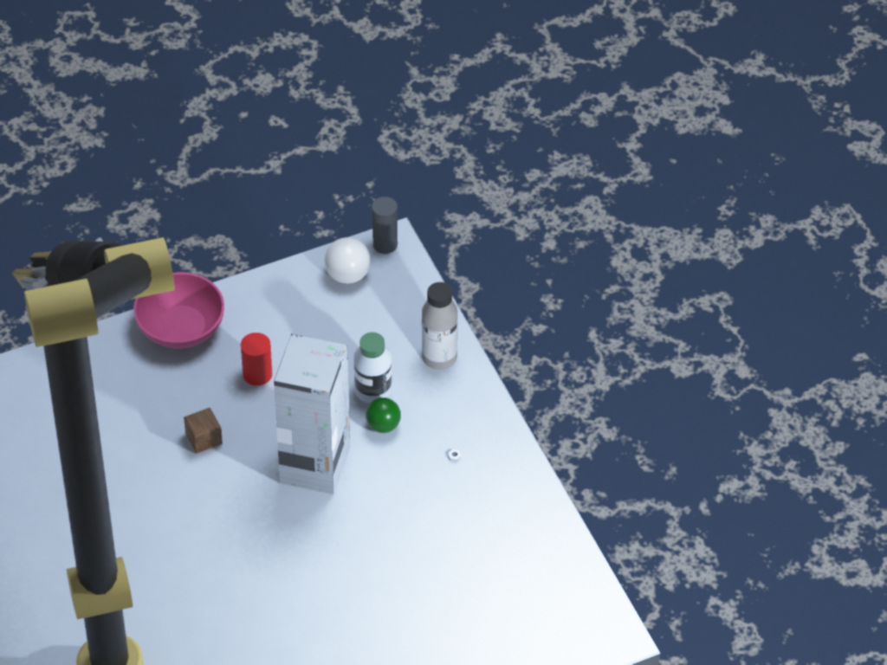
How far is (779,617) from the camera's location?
479.3cm

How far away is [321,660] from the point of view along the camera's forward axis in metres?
3.748

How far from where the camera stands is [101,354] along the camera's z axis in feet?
13.205

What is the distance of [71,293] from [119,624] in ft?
1.827

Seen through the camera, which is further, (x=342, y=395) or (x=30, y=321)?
(x=342, y=395)

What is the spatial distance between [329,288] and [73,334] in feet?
2.961

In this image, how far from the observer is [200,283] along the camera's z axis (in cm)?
405.8

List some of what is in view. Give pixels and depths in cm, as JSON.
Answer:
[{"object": "bottle", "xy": [372, 368], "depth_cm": 392.8}, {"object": "cylinder", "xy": [256, 358], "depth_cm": 395.4}]

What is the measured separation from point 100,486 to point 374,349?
1.870ft

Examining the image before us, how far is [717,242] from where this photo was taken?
524.1cm

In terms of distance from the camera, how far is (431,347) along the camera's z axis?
3981 mm

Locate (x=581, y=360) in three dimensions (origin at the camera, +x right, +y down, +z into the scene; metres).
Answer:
(0.213, 0.043, 5.090)

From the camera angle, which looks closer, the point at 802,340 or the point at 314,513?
the point at 314,513

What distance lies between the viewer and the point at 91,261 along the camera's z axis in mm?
3467

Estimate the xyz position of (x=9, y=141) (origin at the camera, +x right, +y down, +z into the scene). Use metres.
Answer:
(-0.706, -0.311, 5.371)

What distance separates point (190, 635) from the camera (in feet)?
12.366

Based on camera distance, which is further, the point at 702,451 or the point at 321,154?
the point at 321,154

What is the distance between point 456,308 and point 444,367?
0.292ft
